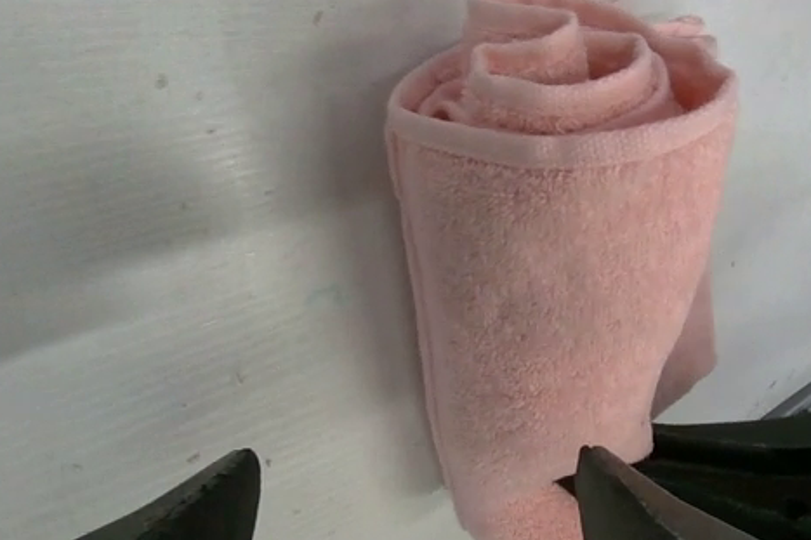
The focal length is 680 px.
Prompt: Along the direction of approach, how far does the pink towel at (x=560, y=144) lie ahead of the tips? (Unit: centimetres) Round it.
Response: 5

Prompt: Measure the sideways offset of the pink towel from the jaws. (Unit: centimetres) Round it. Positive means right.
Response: 3

